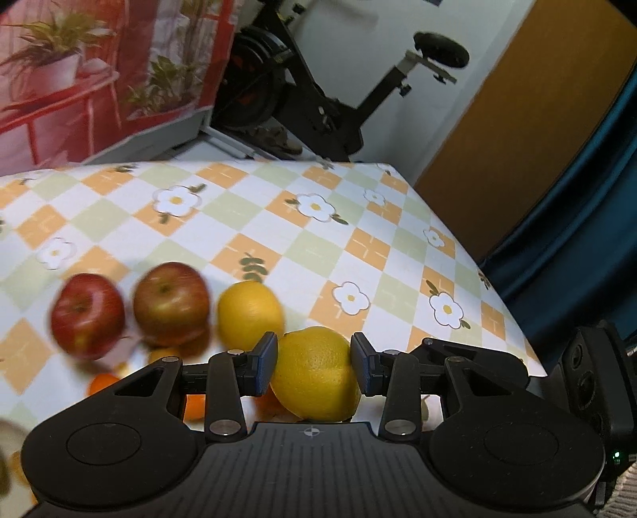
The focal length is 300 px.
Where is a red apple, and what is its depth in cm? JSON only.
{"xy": [87, 313], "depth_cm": 15.6}
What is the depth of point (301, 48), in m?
1.127
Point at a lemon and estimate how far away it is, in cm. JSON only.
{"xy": [249, 310], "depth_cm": 21.1}
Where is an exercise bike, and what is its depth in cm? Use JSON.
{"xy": [255, 90], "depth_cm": 107.4}
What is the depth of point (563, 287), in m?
0.484
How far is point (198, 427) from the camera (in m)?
0.180
